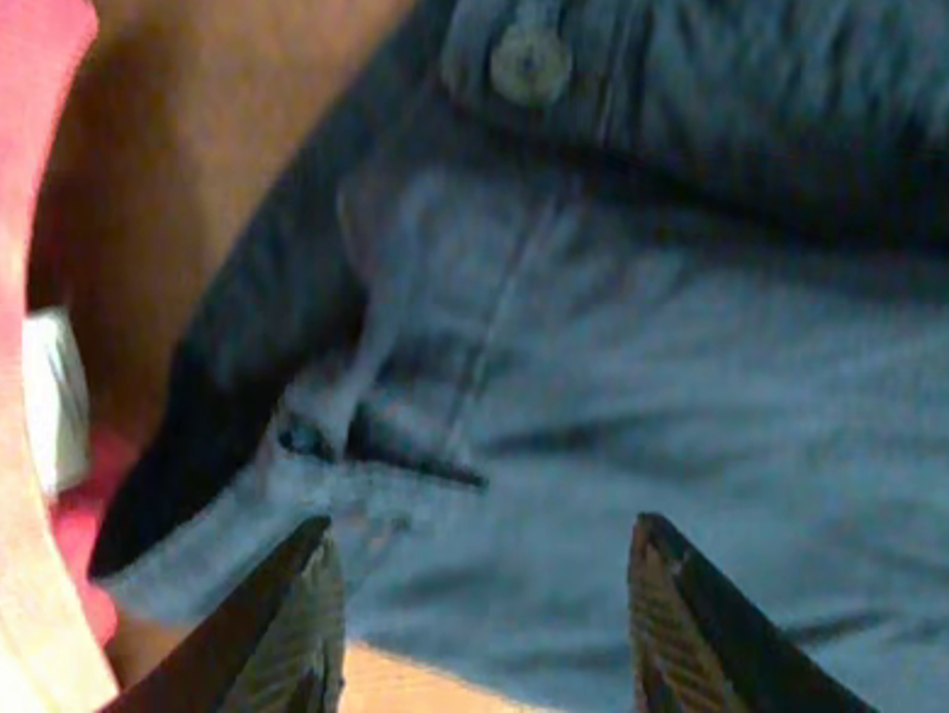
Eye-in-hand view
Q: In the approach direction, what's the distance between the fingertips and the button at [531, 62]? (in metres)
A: Approximately 0.116 m
